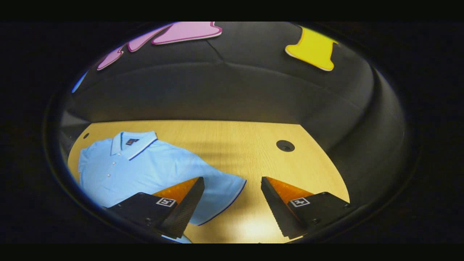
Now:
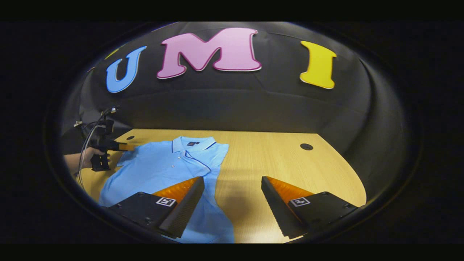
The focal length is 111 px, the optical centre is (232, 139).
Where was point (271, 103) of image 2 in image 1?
[234, 79]
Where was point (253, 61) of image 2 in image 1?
[211, 27]
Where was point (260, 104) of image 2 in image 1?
[217, 81]
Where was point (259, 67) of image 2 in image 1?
[218, 33]
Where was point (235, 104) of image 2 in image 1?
[180, 84]
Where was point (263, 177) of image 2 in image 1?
on the gripper
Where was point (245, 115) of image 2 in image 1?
[195, 98]
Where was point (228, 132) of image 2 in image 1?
[176, 122]
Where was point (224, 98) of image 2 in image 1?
[166, 77]
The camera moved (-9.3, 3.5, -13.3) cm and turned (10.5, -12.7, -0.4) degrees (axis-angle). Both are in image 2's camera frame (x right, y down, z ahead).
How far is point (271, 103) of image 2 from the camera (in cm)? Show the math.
In image 1: (234, 79)
Lens distortion: too large to triangulate
Depth by eye ≈ 39.3 cm
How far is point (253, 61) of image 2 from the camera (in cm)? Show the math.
In image 1: (211, 27)
Lens distortion: too large to triangulate
Depth by eye ≈ 26.4 cm
